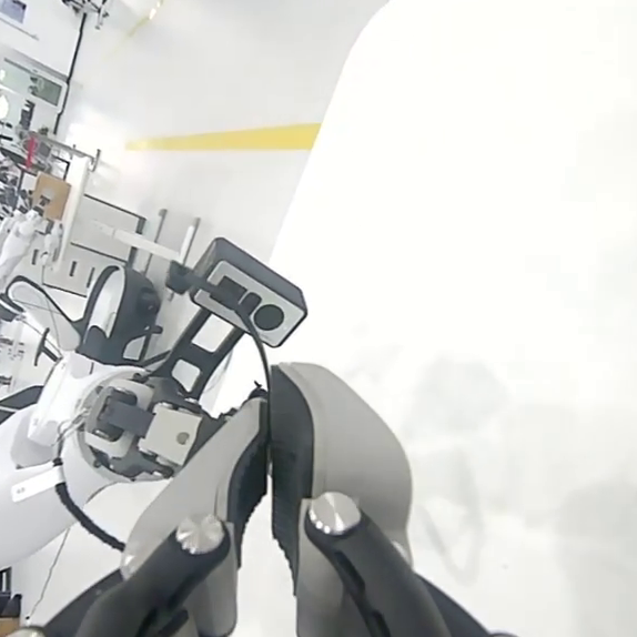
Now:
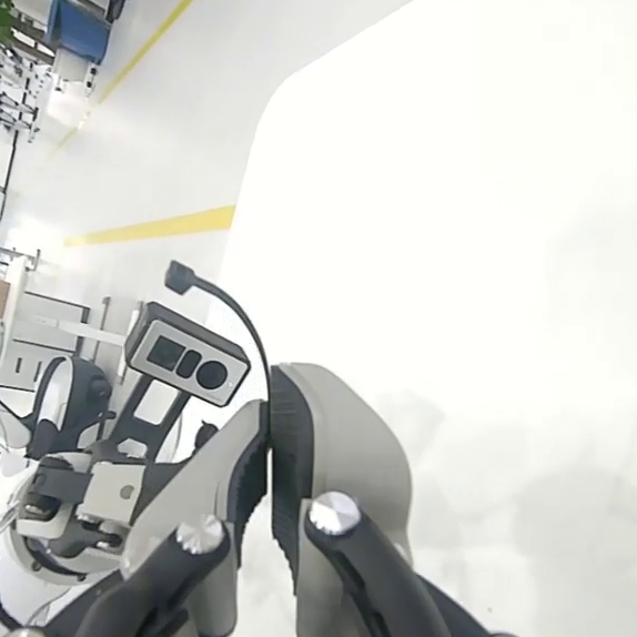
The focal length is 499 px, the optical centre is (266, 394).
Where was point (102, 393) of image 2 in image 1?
[151, 307]
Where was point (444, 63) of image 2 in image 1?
[568, 9]
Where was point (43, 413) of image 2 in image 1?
[94, 319]
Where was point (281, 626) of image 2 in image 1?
hidden
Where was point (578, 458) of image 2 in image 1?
[619, 448]
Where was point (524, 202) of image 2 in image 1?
[623, 182]
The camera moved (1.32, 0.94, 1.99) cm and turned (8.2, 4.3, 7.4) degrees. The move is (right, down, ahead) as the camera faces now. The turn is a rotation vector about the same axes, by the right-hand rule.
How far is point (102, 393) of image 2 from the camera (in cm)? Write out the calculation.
In image 1: (151, 307)
Lens distortion: small
Corrected for the turn = (151, 307) rotated by (-8.2, -4.3, -7.4) degrees = (107, 396)
Shift in x = 107 - 102 = 5 px, too small to triangulate
Depth ≈ 278.8 cm
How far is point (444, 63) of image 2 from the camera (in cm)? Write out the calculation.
In image 1: (568, 9)
Lens distortion: small
Corrected for the turn = (568, 9) rotated by (-8.2, -4.3, -7.4) degrees = (454, 95)
Shift in y = 95 - 63 = 32 px
Pixels from centre = 95 - 394 = -299 px
Depth = (focal length × move down - pixels from centre × move ahead) / shift = (499 × 0.94 - (-299) × 1.99) / 32 = (469.06 - (-595.01)) / 32 = 1064.07 / 32 = 33.3 cm
